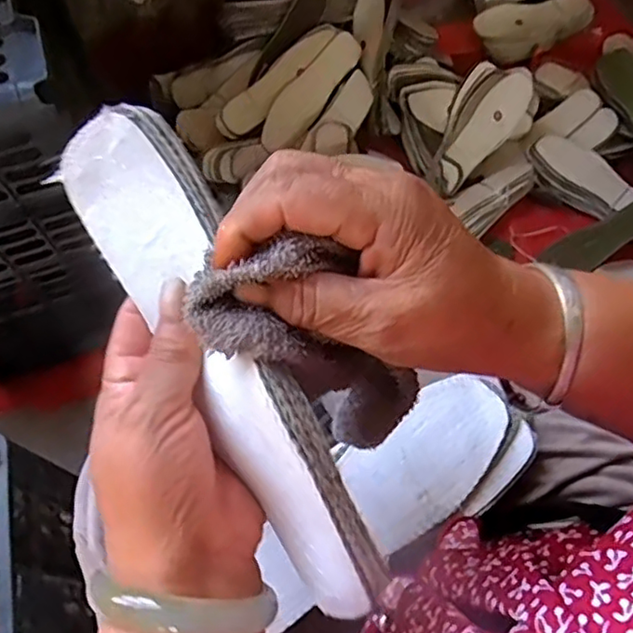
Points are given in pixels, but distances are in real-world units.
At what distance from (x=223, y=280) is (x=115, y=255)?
0.08 meters

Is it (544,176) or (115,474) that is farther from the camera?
(544,176)

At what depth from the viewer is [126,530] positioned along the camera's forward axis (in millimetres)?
228

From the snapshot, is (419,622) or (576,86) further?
(576,86)

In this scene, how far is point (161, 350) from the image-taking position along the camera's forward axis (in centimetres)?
24.6

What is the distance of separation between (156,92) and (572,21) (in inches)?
32.54

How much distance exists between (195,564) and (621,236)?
0.91 m

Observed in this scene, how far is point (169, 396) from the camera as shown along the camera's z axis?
0.783 ft

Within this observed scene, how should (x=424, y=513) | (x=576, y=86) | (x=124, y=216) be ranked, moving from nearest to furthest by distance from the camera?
(x=124, y=216)
(x=424, y=513)
(x=576, y=86)

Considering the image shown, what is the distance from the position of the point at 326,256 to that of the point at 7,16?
523mm

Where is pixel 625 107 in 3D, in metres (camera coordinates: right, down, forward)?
(0.504, -0.342, 0.998)

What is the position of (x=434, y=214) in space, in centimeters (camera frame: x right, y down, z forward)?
(4.0, -3.5, 20.9)

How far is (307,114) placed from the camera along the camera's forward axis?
1.01 metres

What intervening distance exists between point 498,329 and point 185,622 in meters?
0.15

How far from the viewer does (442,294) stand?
0.676 ft

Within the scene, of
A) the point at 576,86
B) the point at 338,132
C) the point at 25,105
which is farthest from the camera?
the point at 576,86

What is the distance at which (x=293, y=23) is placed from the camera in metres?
1.01

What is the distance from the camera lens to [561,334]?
23.4cm

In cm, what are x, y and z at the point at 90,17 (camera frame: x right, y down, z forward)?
(-35.3, -46.8, 95.5)

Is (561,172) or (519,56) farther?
(519,56)

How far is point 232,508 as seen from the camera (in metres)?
0.25

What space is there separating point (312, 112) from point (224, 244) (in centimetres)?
86.1

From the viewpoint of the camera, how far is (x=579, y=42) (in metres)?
1.22
